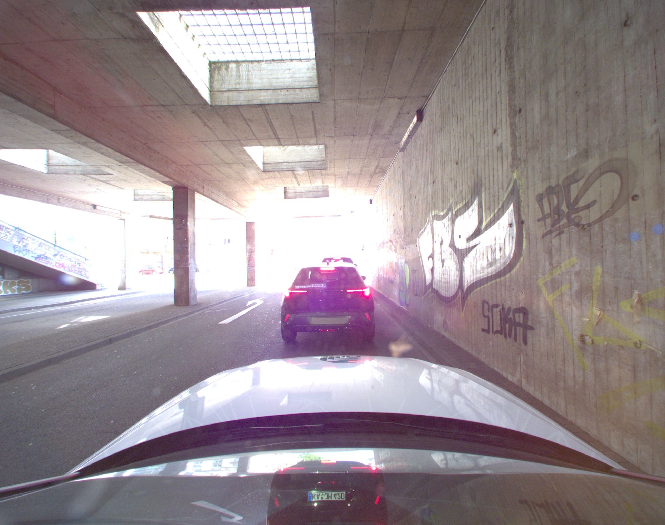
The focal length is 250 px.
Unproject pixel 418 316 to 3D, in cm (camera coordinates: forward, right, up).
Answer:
(629, 206, -139)

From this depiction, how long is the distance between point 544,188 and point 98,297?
17.8 metres

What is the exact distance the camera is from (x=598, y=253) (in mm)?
1947

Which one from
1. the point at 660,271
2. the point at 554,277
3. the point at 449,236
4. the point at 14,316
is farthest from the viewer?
the point at 14,316

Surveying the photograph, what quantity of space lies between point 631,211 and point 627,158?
363 mm

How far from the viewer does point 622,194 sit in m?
1.77

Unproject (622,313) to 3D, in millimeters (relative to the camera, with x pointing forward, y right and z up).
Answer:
(1765, 2024, -365)

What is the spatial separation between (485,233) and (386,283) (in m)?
6.84

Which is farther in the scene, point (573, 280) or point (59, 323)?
point (59, 323)

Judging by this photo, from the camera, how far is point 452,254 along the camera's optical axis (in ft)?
14.3

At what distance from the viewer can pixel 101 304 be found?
10.3 m

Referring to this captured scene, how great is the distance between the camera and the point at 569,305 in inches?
86.6

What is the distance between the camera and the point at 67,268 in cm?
1386

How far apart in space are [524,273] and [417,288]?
3.59 meters

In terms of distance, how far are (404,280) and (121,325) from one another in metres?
7.31

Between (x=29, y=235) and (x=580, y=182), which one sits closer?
(x=580, y=182)

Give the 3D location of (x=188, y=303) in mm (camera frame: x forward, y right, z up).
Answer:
(8519, -5084, -1453)

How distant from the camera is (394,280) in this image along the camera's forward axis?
8.66 meters

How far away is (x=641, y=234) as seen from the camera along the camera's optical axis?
167cm

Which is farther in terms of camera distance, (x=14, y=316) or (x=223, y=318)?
(x=14, y=316)

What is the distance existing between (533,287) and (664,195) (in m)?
1.23

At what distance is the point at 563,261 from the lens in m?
2.25

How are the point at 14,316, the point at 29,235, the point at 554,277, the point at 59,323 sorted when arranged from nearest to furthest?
the point at 554,277 → the point at 59,323 → the point at 14,316 → the point at 29,235
